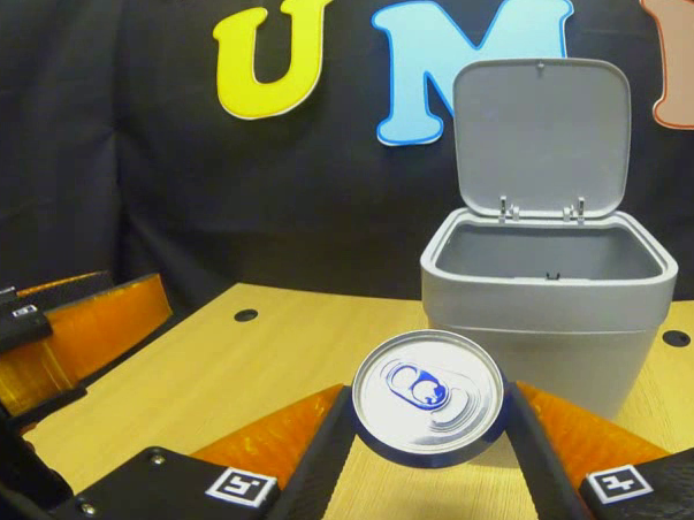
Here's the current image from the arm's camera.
What is the distance between the camera and the point at (539,177) in inches?

13.7 inches

Estimate, in the real 3D scene, the distance from the point at (409,321) to the point at (539,177). [inches]

14.2 inches

I want to know how far the point at (272,117) is from the camera. [inches]

26.2 inches

Depth to the point at (231,231), please. [inches]

32.5 inches

Give me the range from the camera to the point at (409,321). [inches]

24.2 inches

How much further from the camera does the point at (249,290) appear to be than the point at (505,296) in inches?

24.0 inches

